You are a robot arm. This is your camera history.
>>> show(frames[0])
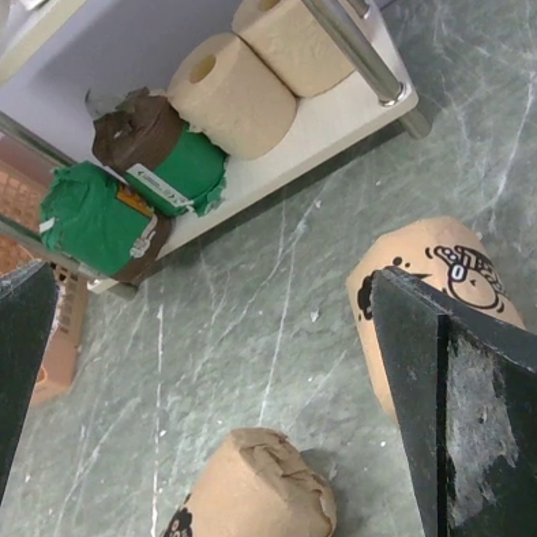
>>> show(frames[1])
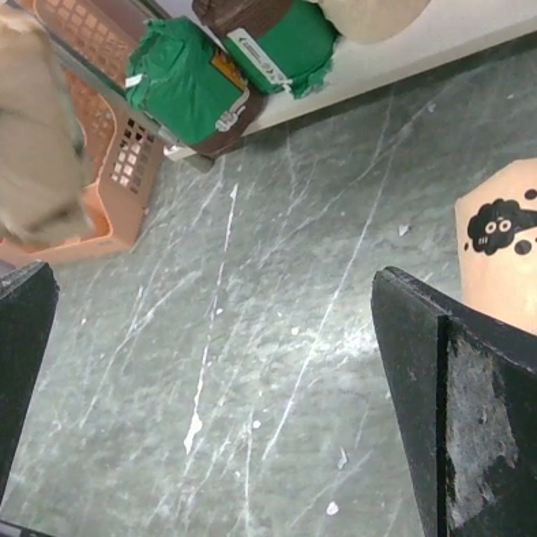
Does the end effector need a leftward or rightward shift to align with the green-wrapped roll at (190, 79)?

Left.

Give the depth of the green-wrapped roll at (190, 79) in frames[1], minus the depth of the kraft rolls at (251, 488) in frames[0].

18.6 cm.

